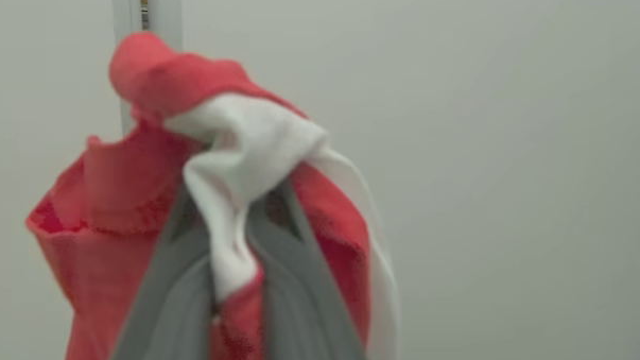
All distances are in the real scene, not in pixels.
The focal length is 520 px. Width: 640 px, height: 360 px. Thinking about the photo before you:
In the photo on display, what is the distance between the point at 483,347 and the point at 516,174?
0.862 feet

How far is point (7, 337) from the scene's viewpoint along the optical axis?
506 millimetres

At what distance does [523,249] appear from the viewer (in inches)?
33.12

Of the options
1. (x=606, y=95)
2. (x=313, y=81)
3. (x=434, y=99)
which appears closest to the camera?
(x=313, y=81)

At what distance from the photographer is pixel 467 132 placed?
0.745m

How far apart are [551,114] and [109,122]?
0.636m

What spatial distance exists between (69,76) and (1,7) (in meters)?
0.088

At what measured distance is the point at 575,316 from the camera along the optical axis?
922 mm

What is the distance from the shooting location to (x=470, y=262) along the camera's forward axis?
79.6 centimetres

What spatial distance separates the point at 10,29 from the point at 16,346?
0.322m

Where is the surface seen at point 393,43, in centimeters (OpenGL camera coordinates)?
(8.9, 17.0, -65.1)

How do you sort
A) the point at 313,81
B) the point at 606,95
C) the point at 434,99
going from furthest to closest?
the point at 606,95
the point at 434,99
the point at 313,81

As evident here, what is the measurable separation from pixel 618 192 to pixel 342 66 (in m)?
0.575

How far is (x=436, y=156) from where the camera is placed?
72.8 cm

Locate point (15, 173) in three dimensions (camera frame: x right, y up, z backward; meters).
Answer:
(-0.298, 0.004, -0.476)

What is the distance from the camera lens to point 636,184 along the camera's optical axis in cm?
95.0

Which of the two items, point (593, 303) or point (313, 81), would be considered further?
point (593, 303)

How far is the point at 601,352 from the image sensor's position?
0.970 metres

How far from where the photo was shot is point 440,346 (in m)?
0.799

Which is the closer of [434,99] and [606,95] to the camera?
[434,99]

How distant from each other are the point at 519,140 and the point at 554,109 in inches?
3.10

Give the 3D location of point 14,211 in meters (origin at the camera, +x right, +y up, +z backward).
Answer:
(-0.302, -0.034, -0.483)

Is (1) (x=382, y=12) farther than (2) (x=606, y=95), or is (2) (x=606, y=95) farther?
(2) (x=606, y=95)
